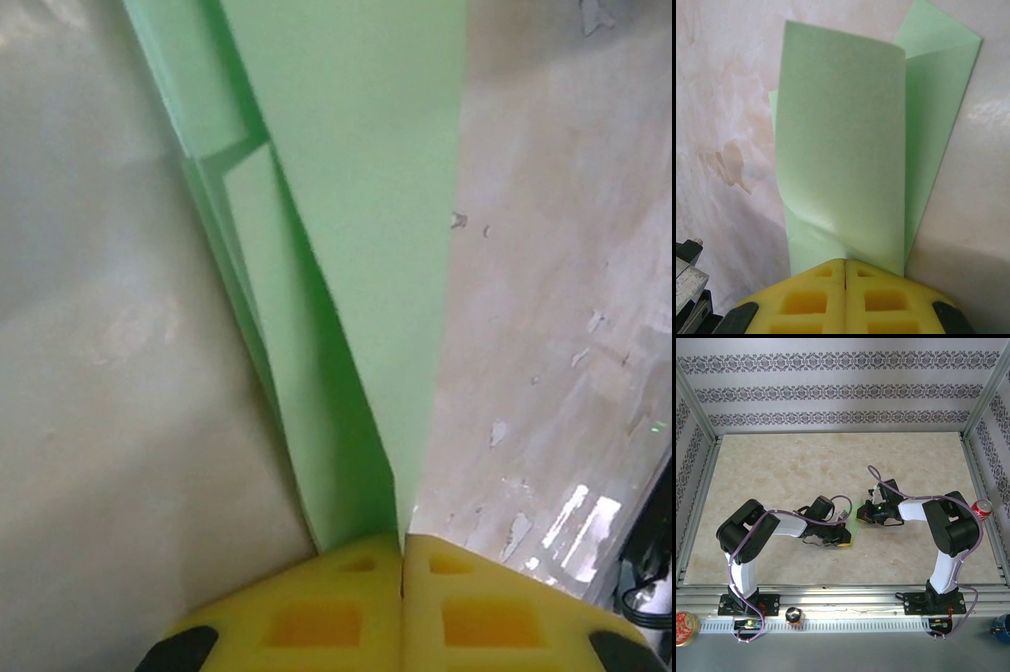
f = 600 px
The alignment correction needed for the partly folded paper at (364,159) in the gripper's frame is 0.4 cm left and 6.2 cm up.
